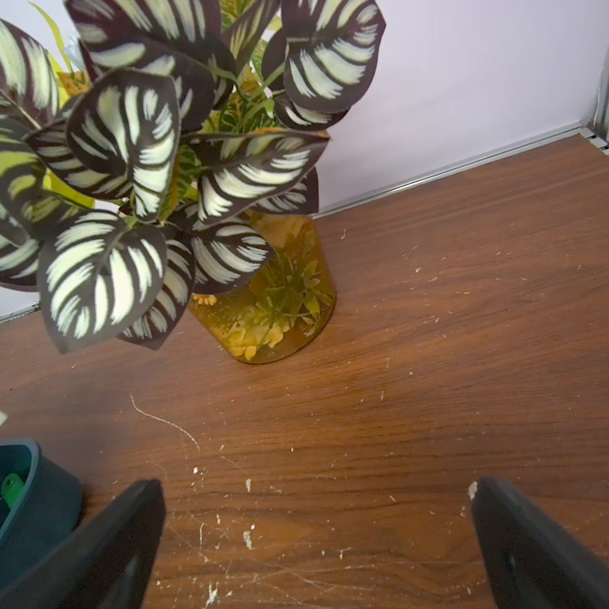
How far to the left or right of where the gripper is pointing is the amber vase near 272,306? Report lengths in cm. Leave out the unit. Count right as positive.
-3.4

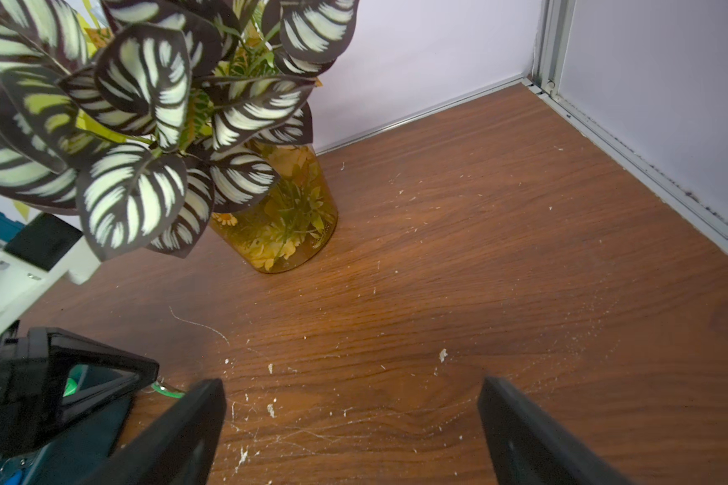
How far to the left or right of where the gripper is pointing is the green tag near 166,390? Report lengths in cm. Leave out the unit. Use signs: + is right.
-19.9

